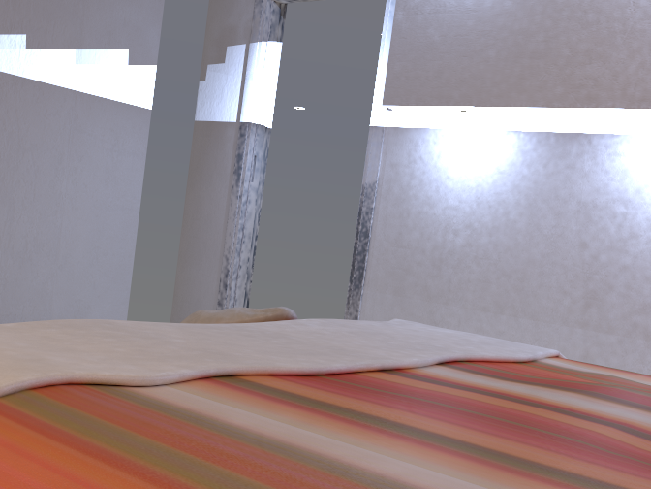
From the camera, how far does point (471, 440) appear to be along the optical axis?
3.58 feet

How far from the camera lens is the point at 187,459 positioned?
0.87 metres

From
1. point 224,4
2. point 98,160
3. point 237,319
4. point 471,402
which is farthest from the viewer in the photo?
point 224,4

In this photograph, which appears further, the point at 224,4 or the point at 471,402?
the point at 224,4

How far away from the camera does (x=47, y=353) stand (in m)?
1.26

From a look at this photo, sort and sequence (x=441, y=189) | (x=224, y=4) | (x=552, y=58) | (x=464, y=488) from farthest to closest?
1. (x=224, y=4)
2. (x=441, y=189)
3. (x=552, y=58)
4. (x=464, y=488)

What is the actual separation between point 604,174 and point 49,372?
9.72 ft

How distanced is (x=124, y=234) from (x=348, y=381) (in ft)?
12.1

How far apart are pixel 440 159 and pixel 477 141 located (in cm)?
21

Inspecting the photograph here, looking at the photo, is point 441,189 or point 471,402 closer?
point 471,402

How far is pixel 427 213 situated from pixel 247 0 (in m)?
1.80

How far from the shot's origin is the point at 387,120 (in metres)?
4.35

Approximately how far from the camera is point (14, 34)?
430 cm

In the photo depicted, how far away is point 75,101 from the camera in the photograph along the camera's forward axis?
15.1 ft

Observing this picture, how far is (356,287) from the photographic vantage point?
4.38 metres

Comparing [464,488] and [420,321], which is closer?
[464,488]

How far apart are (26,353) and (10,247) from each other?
337 cm

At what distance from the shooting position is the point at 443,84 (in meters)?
3.90

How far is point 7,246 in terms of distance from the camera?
4.38m

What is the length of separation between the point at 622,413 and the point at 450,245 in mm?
2606

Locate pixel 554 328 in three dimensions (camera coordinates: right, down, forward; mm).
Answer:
(996, 364, 3703)

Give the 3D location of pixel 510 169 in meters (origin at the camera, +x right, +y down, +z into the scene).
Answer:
(0.84, -0.34, 3.90)

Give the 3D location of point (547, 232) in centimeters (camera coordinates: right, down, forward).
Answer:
(97, -5, 376)
